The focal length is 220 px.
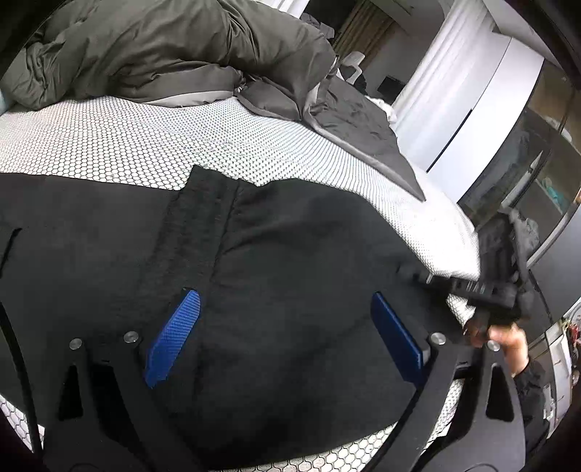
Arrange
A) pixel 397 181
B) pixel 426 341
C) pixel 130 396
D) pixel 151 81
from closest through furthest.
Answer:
pixel 130 396
pixel 426 341
pixel 151 81
pixel 397 181

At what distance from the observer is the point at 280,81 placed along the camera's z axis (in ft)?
1.957

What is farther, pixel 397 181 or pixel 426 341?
pixel 397 181

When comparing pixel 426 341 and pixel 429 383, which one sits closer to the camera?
pixel 429 383

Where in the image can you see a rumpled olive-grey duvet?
[163,51]

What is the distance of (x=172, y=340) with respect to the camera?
7.9 cm

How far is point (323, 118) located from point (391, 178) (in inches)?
11.34

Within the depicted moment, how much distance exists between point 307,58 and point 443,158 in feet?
6.053

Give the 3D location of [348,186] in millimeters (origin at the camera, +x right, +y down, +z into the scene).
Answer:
(135, -106, 457)

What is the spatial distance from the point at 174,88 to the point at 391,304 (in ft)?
1.778

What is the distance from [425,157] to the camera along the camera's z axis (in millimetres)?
1758

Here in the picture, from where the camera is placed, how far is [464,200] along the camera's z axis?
1.716 m

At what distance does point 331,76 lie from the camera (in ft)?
2.057

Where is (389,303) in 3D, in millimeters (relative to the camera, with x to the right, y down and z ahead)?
(50, 32, 96)

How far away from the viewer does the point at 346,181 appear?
0.468 metres

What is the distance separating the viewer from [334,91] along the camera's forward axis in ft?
2.113

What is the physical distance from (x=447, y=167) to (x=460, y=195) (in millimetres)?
306

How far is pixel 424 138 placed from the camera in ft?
5.442
